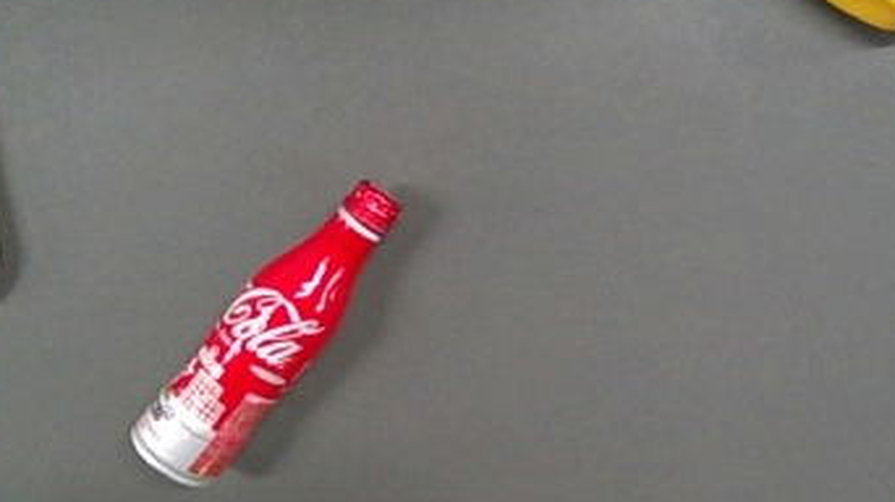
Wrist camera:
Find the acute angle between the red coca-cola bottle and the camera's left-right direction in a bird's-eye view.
Approximately 51 degrees

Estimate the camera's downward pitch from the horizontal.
Approximately 85 degrees

